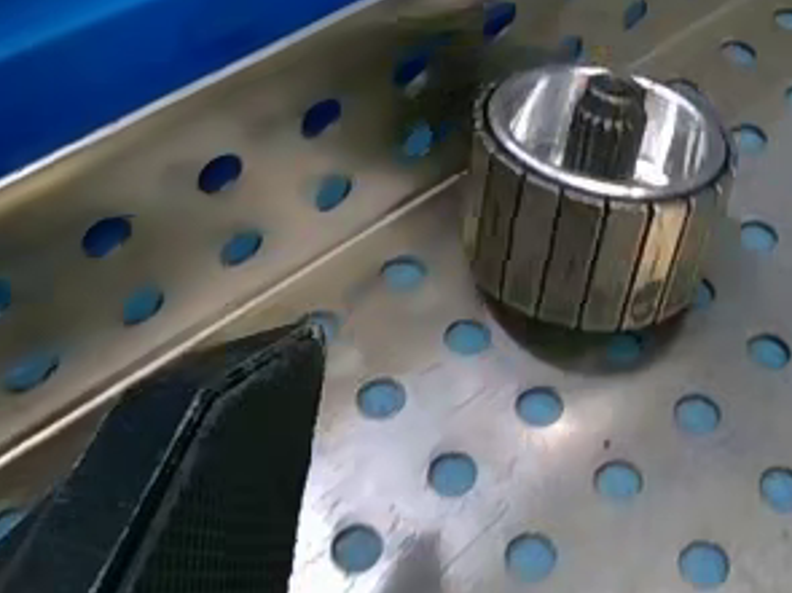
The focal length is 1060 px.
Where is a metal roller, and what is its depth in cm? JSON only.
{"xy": [602, 167], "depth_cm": 14.5}
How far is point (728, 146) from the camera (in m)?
0.144
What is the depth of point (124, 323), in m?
0.135
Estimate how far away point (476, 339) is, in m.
0.149
